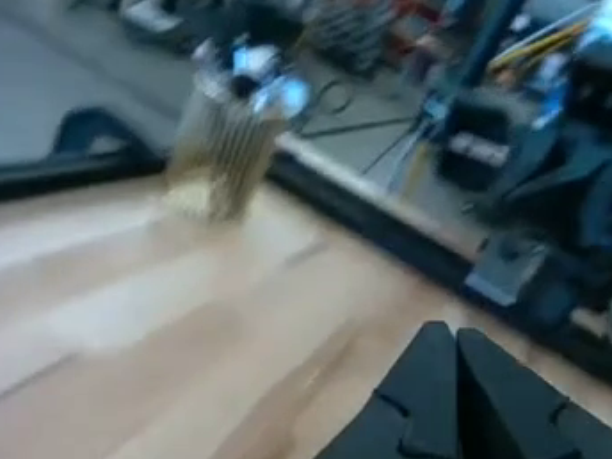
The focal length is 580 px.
How far does the spot at (280, 219) lie from the point of view of this shot?
Options: 88.3cm | 34.7cm | 55.4cm
55.4cm

how far the spot at (472, 130) from the spot at (260, 194)
Options: 55.7cm | 26.0cm
26.0cm

What's the camera depth reading for the spot at (472, 130)?
Options: 11.8cm | 21.3cm | 38.4cm
38.4cm

Tell me the distance from the viewpoint to the spot at (287, 431).
Options: 194.5cm | 57.7cm | 106.0cm | 31.5cm
31.5cm

Camera-to-spot at (260, 194) range?
Options: 29.9cm | 58.9cm
58.9cm

how far between the spot at (328, 399) and the spot at (602, 321)
Options: 78.2cm | 18.6cm | 38.1cm
38.1cm

